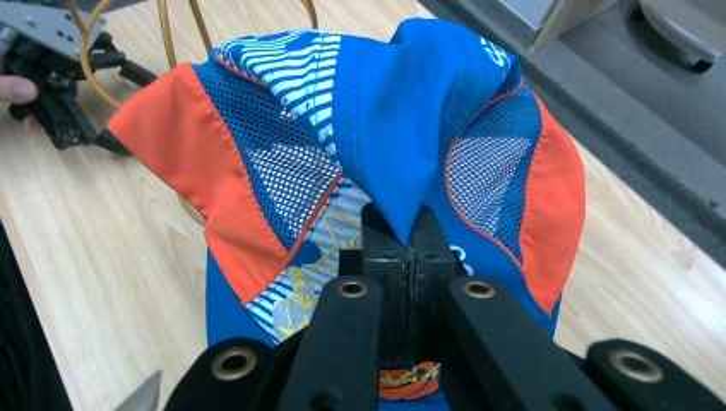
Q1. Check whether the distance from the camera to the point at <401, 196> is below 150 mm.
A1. yes

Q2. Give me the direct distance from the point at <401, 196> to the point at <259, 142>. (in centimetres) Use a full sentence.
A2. The point at <401, 196> and the point at <259, 142> sit about 6.1 cm from each other.

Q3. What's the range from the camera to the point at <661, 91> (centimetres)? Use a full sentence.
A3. The distance from the camera to the point at <661, 91> is 141.8 cm.

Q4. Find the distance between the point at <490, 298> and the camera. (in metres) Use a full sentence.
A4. The estimated depth of the point at <490, 298> from the camera is 0.068 m.

